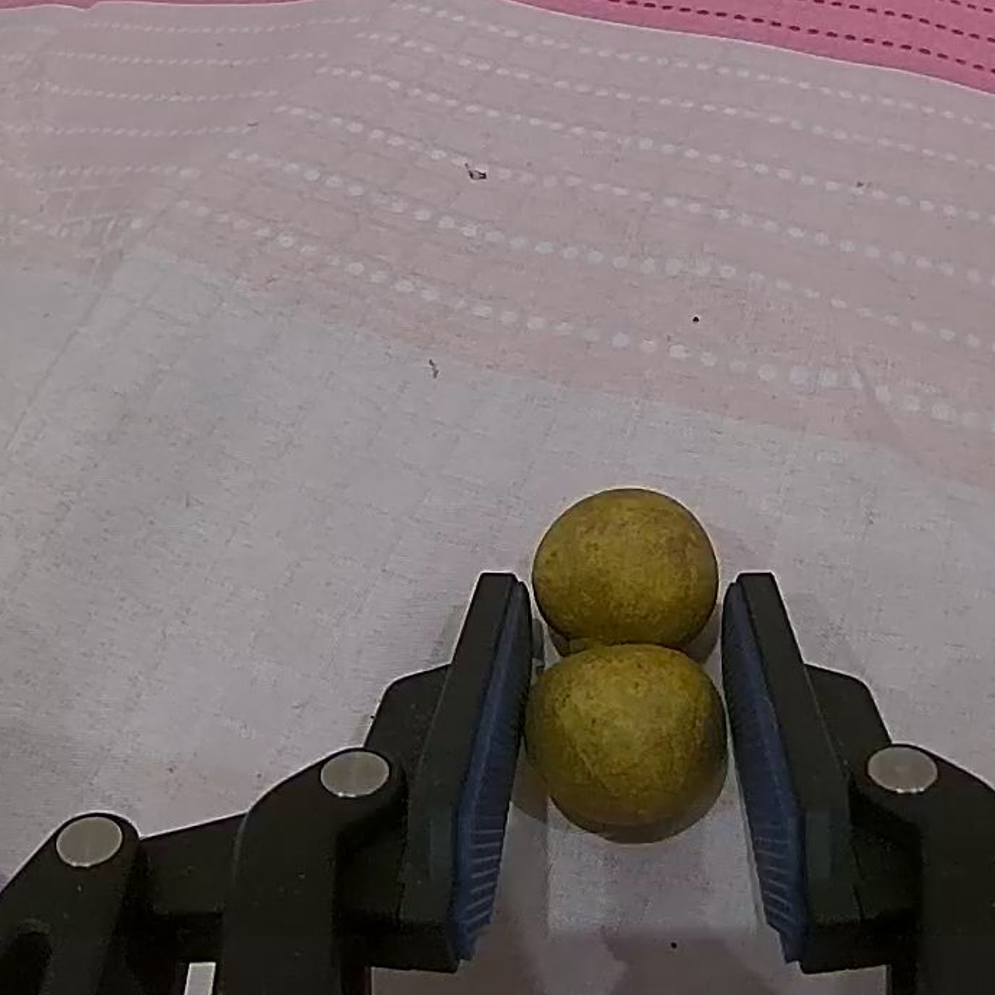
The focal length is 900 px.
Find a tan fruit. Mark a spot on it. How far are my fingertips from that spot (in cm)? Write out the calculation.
Where the fingertips would meet: pixel (631, 624), depth ≈ 12.9 cm
Tan fruit: pixel (626, 569), depth ≈ 10.8 cm
Forward = object depth − fingertip depth = 10.8 − 12.9 = -2.1 cm
Right of the fingertips ≈ -0.1 cm
Down from the fingertips ≈ -1.3 cm
Straight-line distance = √(forward² + right² + down²) = √((-2.1)² + (-0.1)² + (-1.3)²) = 2.5 cm
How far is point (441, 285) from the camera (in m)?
0.170
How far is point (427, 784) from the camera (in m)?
0.076
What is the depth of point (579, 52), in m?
0.226
